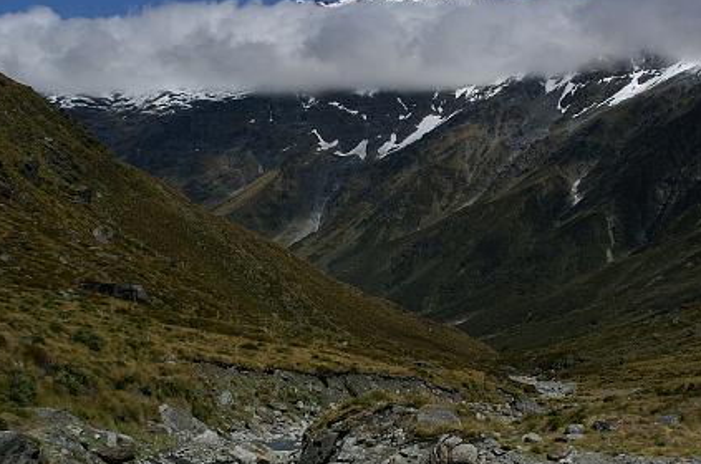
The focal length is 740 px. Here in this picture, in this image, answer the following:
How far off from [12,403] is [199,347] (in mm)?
17648

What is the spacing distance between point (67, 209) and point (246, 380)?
4179cm

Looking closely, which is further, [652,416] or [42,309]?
[42,309]

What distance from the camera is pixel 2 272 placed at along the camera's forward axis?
5058cm

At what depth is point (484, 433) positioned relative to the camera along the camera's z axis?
22069 millimetres

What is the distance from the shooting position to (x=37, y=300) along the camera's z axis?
4213cm

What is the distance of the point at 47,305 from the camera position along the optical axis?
135ft

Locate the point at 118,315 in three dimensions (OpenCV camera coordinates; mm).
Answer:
(-13984, 5179, 46408)

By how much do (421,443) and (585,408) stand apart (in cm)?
1525

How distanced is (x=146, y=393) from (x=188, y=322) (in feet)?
80.9

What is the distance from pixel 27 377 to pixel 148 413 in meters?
4.53

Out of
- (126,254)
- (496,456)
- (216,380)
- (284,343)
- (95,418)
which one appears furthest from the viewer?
(126,254)

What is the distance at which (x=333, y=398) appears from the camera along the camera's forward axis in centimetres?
4418

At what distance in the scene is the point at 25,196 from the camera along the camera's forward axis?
66820 mm

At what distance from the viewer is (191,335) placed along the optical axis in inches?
1794

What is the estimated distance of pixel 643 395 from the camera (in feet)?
148

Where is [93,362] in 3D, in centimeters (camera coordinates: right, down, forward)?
(-959, 495, 2869)

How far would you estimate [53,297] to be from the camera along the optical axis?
151 ft

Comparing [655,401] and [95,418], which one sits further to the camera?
[655,401]

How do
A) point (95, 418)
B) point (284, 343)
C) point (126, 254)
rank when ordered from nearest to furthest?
point (95, 418) < point (284, 343) < point (126, 254)

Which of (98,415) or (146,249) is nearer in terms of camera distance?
(98,415)

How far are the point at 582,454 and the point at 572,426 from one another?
566 cm

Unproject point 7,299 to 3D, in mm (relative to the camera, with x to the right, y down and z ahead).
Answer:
(-17442, 3529, 39647)
